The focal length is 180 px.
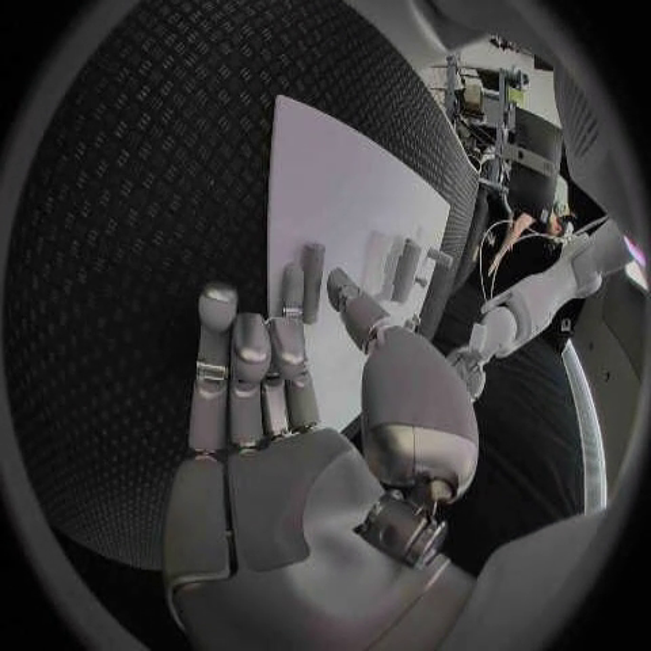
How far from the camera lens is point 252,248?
0.348 ft

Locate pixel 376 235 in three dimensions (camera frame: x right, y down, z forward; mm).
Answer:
(59, -75, 178)

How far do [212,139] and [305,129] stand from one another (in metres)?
0.06

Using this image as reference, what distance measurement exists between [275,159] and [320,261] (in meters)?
0.06

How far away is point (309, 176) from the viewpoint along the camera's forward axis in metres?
0.11

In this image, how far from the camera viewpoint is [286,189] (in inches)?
4.05

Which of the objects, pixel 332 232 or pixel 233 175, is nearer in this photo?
pixel 233 175

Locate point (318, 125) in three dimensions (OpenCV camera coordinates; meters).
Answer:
(-0.001, -0.107, 0.095)

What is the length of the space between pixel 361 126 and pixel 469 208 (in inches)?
23.65

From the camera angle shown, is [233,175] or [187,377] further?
[187,377]

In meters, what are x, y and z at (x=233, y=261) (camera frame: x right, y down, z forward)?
(-0.052, -0.031, 0.101)

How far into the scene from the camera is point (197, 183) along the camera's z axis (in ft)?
0.23

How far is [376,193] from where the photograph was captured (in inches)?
6.13

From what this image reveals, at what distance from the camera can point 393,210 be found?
0.598 ft

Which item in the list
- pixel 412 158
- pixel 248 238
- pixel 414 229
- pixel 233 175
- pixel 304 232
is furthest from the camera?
pixel 414 229

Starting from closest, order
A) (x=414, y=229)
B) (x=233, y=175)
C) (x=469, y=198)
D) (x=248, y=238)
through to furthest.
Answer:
(x=233, y=175) → (x=248, y=238) → (x=414, y=229) → (x=469, y=198)

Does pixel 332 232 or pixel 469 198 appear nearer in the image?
pixel 332 232

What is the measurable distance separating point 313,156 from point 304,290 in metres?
0.08

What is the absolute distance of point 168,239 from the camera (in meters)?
0.07

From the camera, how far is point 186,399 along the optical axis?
0.360ft

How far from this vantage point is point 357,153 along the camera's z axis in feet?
0.41

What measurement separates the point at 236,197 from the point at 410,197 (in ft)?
0.67
